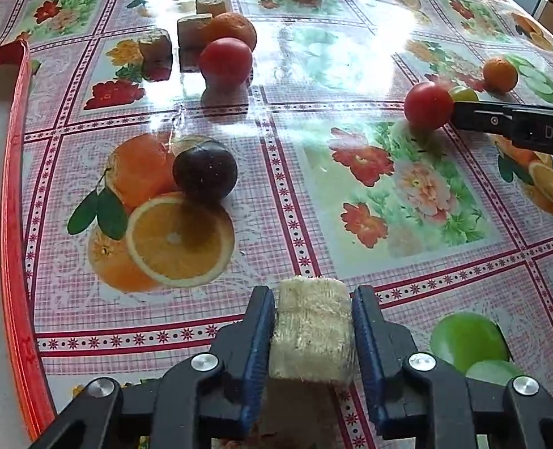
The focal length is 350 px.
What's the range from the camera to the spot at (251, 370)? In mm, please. 80 mm
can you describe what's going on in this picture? a black gripper is holding a pale, flat-sided piece over a shiny tablecloth printed with flowers and fruit. small round things in red, orange and dark purple are spread around, along with a few little blocks at the back. part of another black gripper reaches in from the right.
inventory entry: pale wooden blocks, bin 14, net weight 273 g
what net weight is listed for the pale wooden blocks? 273 g
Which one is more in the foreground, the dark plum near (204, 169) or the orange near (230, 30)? the dark plum
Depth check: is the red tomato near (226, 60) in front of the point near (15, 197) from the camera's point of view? no
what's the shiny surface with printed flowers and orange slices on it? a tablecloth
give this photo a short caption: gripper holding a pale piece over a fruit-print tablecloth
